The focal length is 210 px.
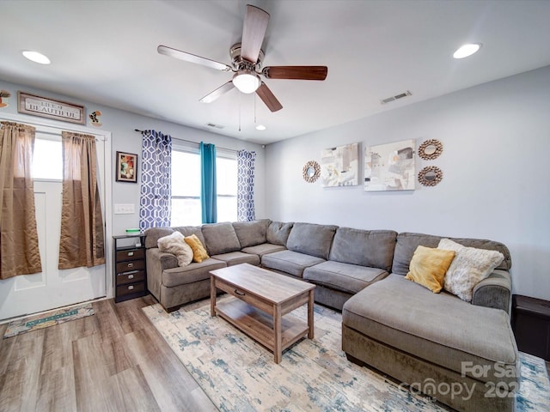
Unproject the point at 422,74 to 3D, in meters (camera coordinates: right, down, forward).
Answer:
(1.51, -1.35, 2.19)

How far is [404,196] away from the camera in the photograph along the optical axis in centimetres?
294

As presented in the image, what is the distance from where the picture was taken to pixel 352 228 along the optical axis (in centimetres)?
329

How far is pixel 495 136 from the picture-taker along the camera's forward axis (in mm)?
2326

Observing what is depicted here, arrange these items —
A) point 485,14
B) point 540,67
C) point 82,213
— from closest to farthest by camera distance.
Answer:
point 485,14
point 540,67
point 82,213

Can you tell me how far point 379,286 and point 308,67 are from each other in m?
2.03

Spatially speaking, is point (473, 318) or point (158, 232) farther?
point (158, 232)

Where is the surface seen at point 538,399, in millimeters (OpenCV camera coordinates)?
(1781, 1310, 1448)

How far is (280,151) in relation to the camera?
4.67 metres

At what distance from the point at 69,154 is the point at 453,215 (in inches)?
188

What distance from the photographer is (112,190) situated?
119 inches

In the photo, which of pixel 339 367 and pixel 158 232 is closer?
pixel 339 367

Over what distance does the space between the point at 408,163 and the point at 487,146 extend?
0.76 metres

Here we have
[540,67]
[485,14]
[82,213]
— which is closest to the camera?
[485,14]

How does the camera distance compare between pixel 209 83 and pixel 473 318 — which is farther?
pixel 209 83

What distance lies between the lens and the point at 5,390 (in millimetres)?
1511

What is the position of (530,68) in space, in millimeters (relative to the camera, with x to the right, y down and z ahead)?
(2497, -1347, 2092)

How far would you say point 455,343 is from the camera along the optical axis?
1.30m

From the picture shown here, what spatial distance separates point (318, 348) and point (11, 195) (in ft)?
11.8

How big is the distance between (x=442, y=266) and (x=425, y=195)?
1.08 meters

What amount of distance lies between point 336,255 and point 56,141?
396cm

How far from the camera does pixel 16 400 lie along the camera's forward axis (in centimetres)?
144

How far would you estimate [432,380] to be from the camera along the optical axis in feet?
4.53
